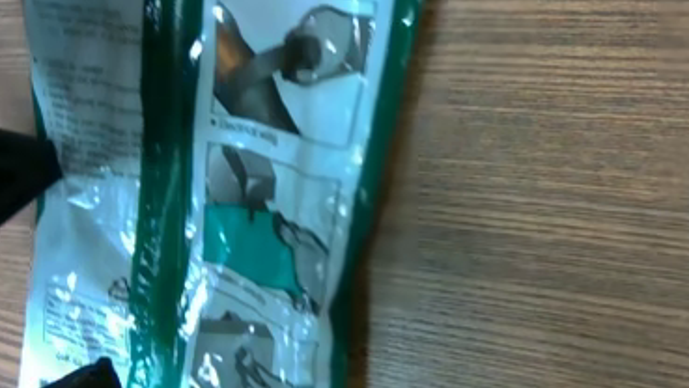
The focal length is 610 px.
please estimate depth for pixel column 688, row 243 roughly 0.143 m
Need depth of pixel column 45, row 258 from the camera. roughly 0.234 m
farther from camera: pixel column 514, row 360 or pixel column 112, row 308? pixel column 112, row 308
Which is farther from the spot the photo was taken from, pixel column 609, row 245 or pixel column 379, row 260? pixel column 379, row 260
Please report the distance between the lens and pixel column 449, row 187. roughly 0.166 m
